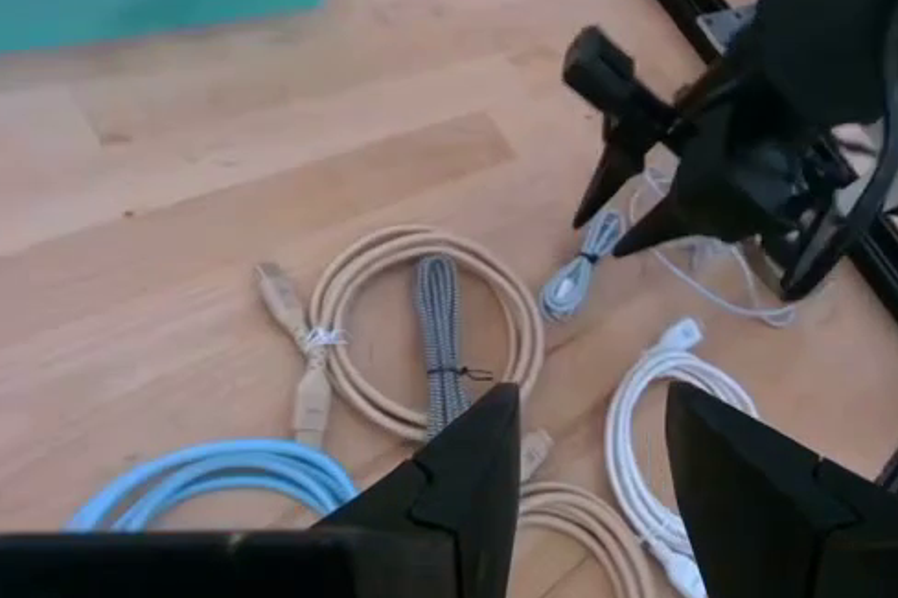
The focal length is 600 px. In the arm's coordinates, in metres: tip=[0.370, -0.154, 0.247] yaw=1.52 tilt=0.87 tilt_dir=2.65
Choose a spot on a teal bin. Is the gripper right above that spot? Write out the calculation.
Teal bin: at (21, 6)
Spot straight below the gripper: (337, 504)
Gap right in the image ≈ -0.202 m
Gap up in the image ≈ 0.243 m
Image right, in the arm's axes = (cos(yaw), sin(yaw)) = (cos(1.52), sin(1.52)) = (0.051, 0.999)
Image up, in the arm's axes = (-sin(yaw), cos(yaw)) = (-0.999, 0.051)
Move = gap right · image right + gap up · image up = -0.202 · (0.051, 0.999) + 0.243 · (-0.999, 0.051) = (-0.253, -0.189) m
Target = tip + move = (0.370, -0.154) + (-0.253, -0.189) = (0.117, -0.343) m
Distance to move = √((-0.253)² + (-0.189)²) = 0.316 m
Lined up (within 0.02 m)? 0.316 ≥ 0.02, so no
